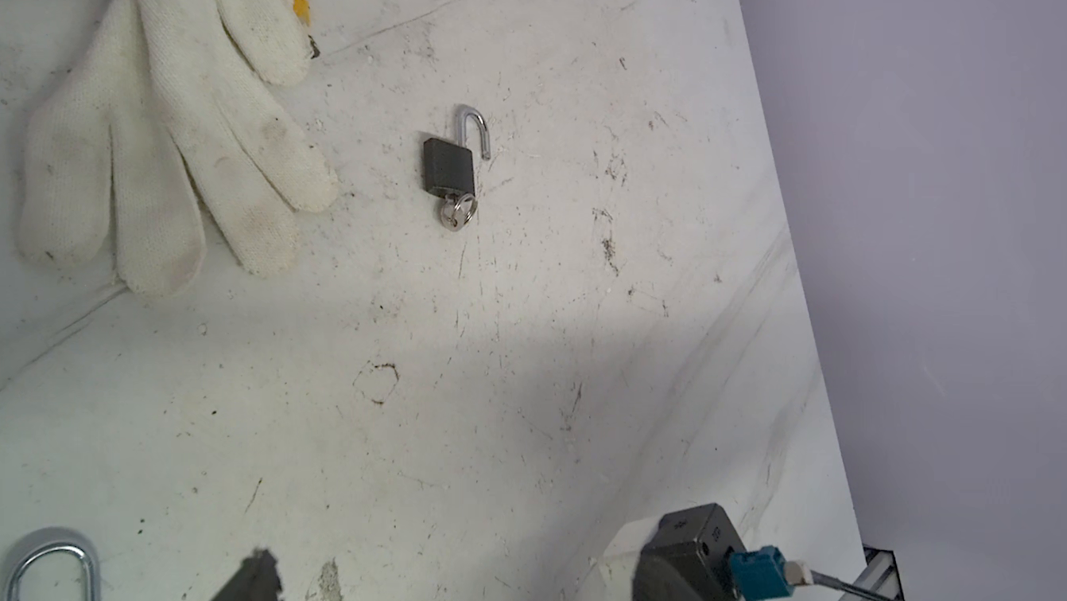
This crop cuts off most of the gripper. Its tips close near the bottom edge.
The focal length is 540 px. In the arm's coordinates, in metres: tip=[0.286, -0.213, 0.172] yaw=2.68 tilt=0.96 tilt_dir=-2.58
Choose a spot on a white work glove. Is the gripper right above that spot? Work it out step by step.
White work glove: at (161, 96)
Spot straight below the gripper: (224, 528)
Gap right in the image: about -0.048 m
Gap up in the image: about 0.150 m
Image right, in the arm's axes = (cos(yaw), sin(yaw)) = (cos(2.68), sin(2.68)) = (-0.895, 0.445)
Image up, in the arm's axes = (-sin(yaw), cos(yaw)) = (-0.445, -0.895)
Move = gap right * image right + gap up * image up = -0.048 * (-0.895, 0.445) + 0.150 * (-0.445, -0.895) = (-0.024, -0.156) m
Target = tip + move = (0.286, -0.213) + (-0.024, -0.156) = (0.262, -0.369) m
Distance to move = sqrt((-0.024)^2 + (-0.156)^2) = 0.158 m
Lined up (within 0.02 m)? 0.158 >= 0.02, so no
